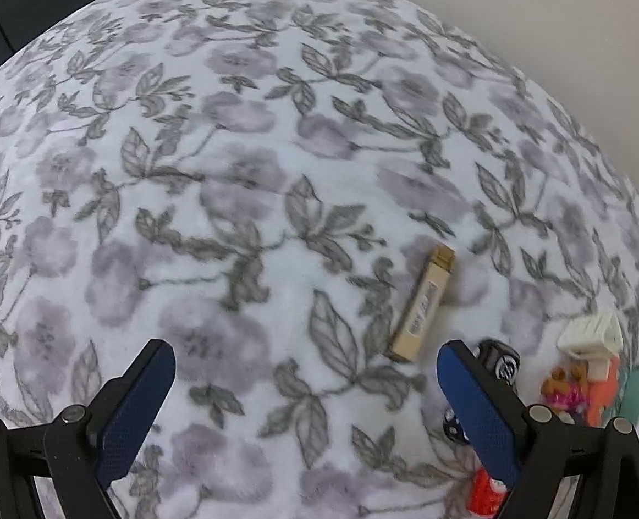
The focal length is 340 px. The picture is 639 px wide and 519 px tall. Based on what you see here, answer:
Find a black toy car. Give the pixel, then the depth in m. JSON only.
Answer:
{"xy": [497, 358], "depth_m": 0.189}

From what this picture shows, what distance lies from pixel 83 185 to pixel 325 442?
0.878ft

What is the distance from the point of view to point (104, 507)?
40 mm

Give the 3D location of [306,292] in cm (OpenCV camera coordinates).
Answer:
(-0.9, 2.1, 21.6)

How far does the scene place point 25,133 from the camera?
0.240 meters

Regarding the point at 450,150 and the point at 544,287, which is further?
the point at 450,150

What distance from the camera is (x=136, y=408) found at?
0.081 metres

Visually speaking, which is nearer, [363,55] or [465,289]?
[465,289]

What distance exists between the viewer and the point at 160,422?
0.177m

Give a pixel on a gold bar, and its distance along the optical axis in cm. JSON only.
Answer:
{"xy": [422, 309], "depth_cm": 20.1}

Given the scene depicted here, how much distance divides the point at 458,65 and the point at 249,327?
0.361m

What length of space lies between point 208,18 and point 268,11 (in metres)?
0.075

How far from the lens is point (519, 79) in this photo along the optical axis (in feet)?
1.095

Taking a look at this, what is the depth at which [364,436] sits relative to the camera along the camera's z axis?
18.9 cm

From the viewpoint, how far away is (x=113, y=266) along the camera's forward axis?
0.207 m

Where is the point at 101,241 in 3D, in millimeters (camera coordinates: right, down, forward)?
(-161, -12, 212)

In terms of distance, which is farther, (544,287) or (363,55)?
(363,55)

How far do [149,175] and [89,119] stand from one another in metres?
0.115

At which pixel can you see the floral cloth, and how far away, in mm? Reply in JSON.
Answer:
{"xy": [207, 180], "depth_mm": 238}

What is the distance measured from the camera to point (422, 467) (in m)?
0.184
